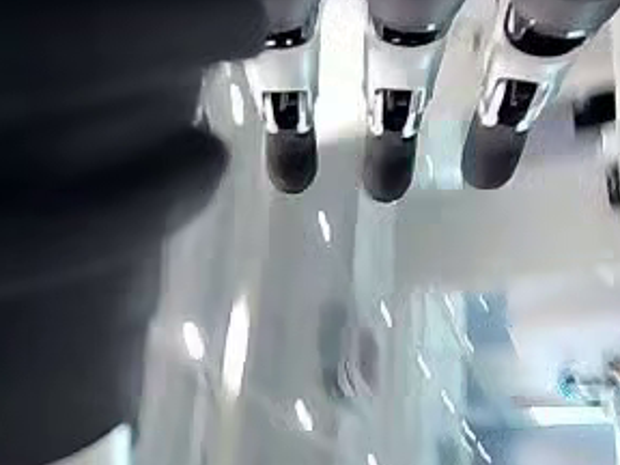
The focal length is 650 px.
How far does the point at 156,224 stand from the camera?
6.3cm

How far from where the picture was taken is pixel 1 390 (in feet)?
0.20

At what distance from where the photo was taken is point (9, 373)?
6.0 cm

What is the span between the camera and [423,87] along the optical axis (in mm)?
165

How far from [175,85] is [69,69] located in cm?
1.0

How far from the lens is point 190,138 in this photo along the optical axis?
0.209ft

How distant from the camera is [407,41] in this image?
0.15 m

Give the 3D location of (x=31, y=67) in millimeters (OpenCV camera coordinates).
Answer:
(-21, -12, 50)

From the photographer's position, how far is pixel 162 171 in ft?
0.20

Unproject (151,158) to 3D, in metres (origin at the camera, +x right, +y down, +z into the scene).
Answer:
(-0.015, -0.007, 0.061)

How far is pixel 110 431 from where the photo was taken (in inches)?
2.77

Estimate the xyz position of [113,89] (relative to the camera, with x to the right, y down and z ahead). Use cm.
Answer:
(-1.6, -1.1, 5.5)

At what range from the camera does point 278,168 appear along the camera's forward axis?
199 millimetres
